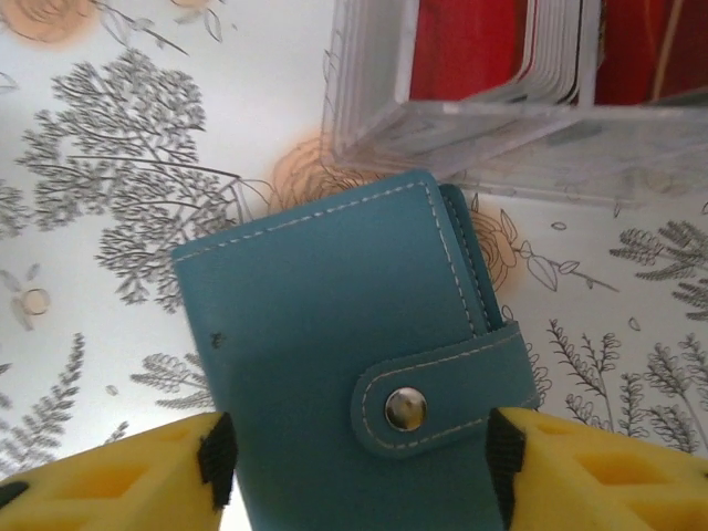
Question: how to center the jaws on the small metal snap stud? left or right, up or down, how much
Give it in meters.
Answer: 0.010m to the right, 0.002m up

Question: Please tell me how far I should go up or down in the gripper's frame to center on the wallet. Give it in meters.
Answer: 0.010m up

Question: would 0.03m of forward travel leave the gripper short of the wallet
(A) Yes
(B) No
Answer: B

